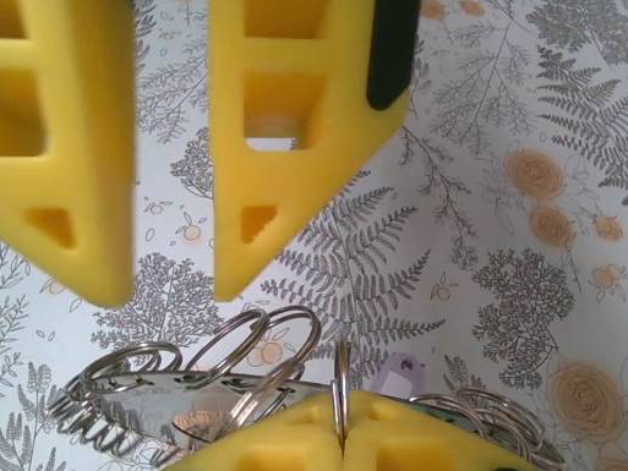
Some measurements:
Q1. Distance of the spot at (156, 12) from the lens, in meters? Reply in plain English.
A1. Looking through the camera, the spot at (156, 12) is about 0.358 metres away.

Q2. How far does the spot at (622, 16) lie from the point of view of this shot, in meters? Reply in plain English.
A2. Looking through the camera, the spot at (622, 16) is about 0.416 metres away.

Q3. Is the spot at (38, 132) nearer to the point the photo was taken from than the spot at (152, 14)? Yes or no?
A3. Yes

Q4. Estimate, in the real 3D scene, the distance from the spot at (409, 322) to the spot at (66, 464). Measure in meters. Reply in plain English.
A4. The vector from the spot at (409, 322) to the spot at (66, 464) has a length of 0.172 metres.

